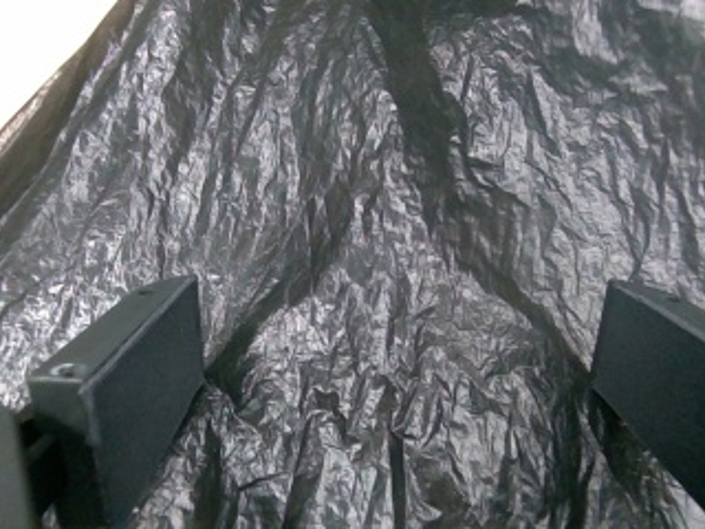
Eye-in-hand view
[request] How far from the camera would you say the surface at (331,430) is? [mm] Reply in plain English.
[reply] It's about 94 mm away.
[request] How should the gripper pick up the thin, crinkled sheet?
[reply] Pinch a raised fold gently and lift slowly so the thin material doesn't tear.
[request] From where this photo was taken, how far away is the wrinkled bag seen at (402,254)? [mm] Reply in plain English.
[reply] About 112 mm from the camera.
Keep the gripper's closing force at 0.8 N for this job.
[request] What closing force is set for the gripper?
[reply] 0.8 N
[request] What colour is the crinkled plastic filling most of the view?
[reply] The crinkled plastic is black.
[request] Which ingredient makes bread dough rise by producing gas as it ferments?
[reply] Yeast
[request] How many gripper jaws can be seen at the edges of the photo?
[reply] Two
